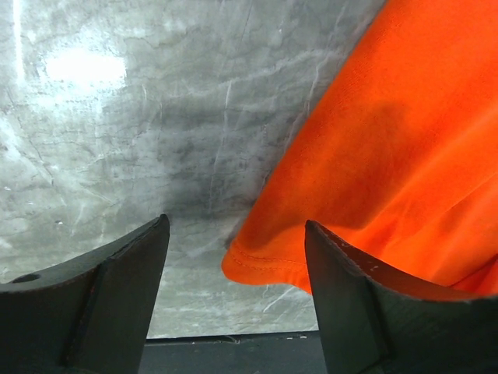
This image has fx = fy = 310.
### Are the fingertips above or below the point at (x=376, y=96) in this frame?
The fingertips appear below the point at (x=376, y=96) in the frame.

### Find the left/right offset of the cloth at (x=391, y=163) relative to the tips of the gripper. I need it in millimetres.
Looks like 69 mm to the right.

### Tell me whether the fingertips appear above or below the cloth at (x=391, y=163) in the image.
The fingertips appear below the cloth at (x=391, y=163) in the image.

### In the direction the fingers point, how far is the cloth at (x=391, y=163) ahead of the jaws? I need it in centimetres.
That'd be 1.3 cm.

